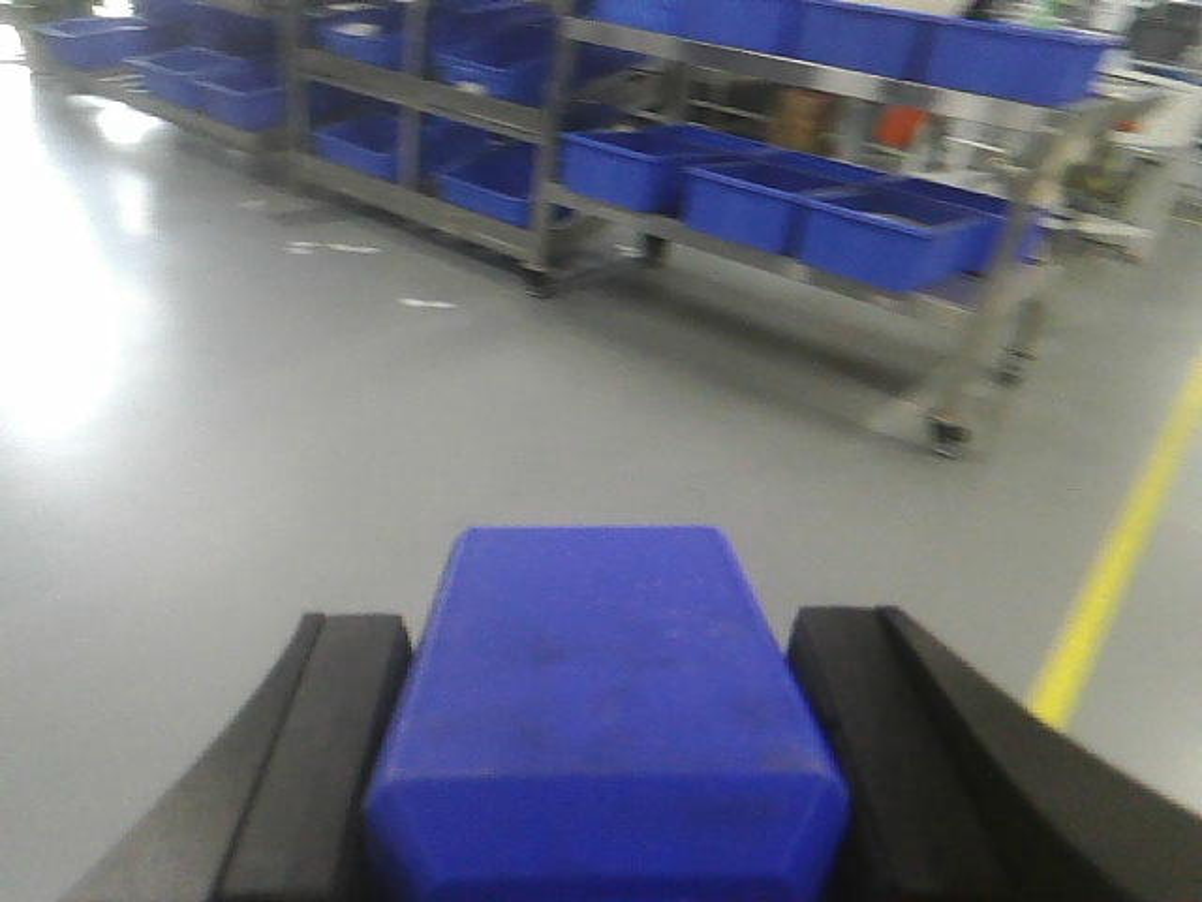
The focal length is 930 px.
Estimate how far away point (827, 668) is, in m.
0.101
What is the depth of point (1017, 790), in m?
0.079
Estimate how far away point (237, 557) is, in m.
1.703
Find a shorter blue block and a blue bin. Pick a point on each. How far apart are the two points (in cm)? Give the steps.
Shorter blue block: at (603, 737), depth ≈ 8.9 cm
Blue bin: at (1045, 66), depth ≈ 210.2 cm
Gap in the image plane ≈ 129.3 cm
Depth gap = 210.2 − 8.9 = 201.3 cm
Straight-line distance = √(gap in the image plane² + depth gap²) = √(129.3² + 201.3²) = 239.2 cm
